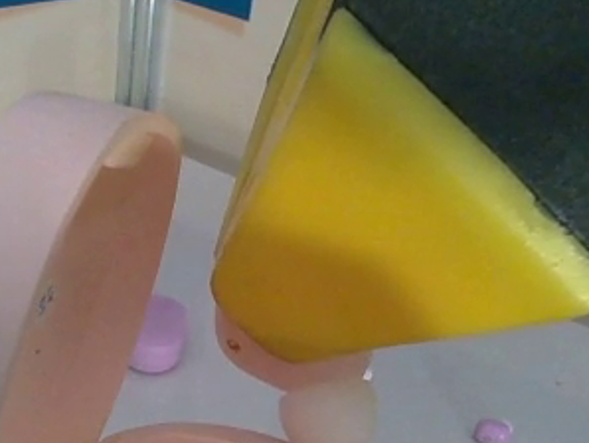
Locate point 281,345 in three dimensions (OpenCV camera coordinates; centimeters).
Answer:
(-0.1, 1.4, 8.7)

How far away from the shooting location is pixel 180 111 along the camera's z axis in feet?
2.897

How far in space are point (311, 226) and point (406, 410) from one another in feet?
1.457

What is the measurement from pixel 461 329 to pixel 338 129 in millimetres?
23

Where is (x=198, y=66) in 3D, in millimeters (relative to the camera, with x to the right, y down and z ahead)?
(-104, -165, 853)

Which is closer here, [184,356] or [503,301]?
[503,301]

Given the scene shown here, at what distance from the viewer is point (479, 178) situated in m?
0.066

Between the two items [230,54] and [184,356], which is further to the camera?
[230,54]

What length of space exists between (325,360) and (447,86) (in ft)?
0.116

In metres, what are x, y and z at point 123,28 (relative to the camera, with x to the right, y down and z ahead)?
(-0.184, -0.204, 0.847)

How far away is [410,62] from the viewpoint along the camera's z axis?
2.54 inches

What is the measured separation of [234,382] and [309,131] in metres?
0.437

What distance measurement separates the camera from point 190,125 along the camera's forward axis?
34.74 inches

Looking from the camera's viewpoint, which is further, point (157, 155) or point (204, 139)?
point (204, 139)

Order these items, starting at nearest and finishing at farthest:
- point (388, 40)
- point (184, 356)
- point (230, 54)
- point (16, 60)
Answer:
point (388, 40), point (184, 356), point (16, 60), point (230, 54)

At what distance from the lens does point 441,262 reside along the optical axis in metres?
0.070

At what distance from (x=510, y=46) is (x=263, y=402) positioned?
432 millimetres

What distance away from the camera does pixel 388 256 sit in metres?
0.072

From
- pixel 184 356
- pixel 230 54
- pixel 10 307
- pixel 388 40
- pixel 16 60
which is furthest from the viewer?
pixel 230 54

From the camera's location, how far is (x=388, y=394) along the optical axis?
50.7 centimetres

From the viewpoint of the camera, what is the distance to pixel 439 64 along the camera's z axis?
6.4 centimetres

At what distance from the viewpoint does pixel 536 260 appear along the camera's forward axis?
0.068 m
